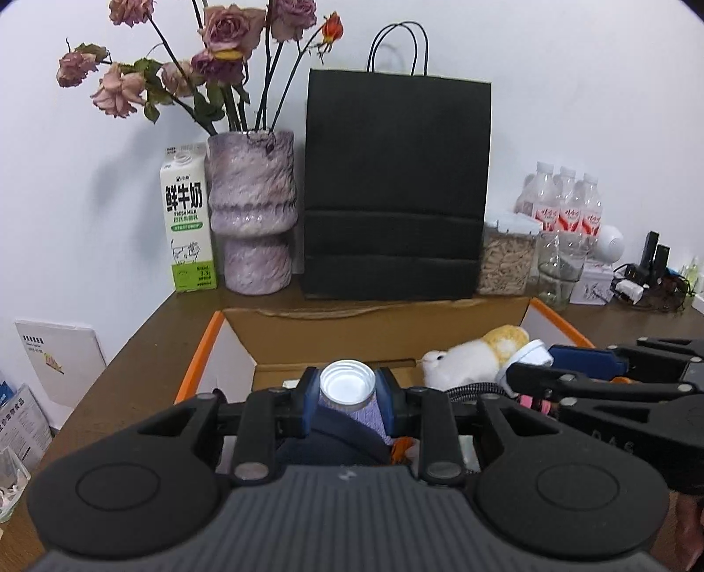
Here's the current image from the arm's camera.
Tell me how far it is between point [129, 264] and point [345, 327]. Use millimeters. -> They're about 537 millimeters apart.
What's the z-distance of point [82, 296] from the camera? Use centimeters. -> The camera is 60.5 centimeters from point [82, 296].
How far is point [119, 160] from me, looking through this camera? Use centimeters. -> Roughly 48.7 centimeters from the viewpoint.
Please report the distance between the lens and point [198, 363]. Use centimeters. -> Roughly 21.4 centimeters from the viewpoint.
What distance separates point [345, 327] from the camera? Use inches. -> Point [345, 327] sits about 12.2 inches away.
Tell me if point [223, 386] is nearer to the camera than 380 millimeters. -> yes
